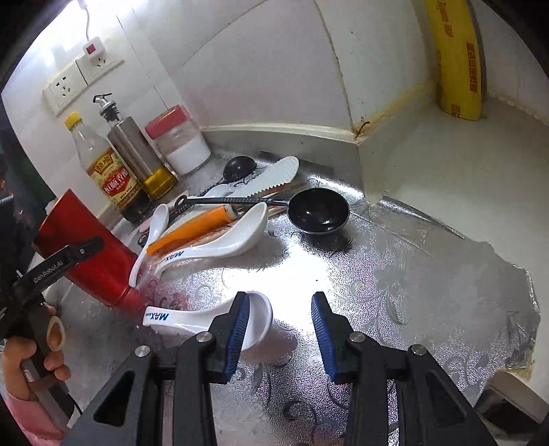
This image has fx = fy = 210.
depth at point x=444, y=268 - 111mm
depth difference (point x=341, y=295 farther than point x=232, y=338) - 52mm
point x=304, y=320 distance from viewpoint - 127mm
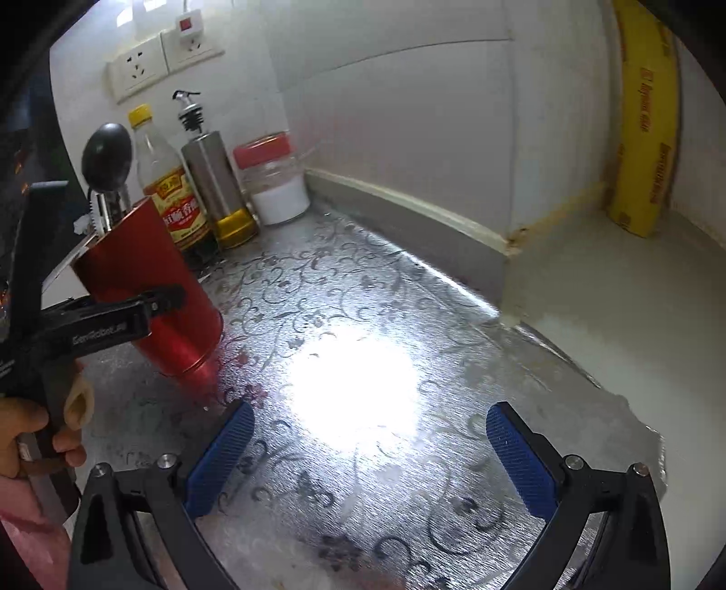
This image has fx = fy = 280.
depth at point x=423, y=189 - 214mm
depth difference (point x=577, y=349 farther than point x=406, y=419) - 28mm
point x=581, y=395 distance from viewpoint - 132mm
